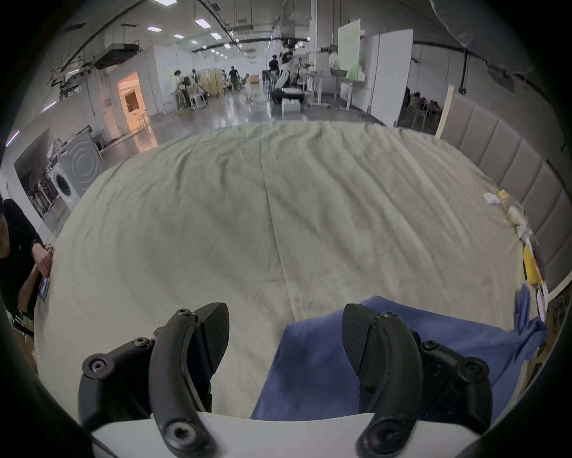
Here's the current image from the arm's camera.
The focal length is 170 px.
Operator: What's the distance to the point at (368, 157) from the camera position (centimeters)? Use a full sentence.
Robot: In this image, the depth of the point at (368, 157) is roughly 36.9 cm.
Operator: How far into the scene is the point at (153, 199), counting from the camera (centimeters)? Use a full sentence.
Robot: The camera sees the point at (153, 199) at a depth of 28.1 cm.
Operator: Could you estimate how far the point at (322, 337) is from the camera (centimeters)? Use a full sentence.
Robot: From the viewpoint of this photo, the point at (322, 337) is 14.1 cm away.
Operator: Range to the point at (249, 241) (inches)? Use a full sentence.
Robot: The point at (249, 241) is at a depth of 8.4 in.
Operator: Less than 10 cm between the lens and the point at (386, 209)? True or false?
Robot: False
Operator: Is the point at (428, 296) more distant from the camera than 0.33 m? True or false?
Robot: False
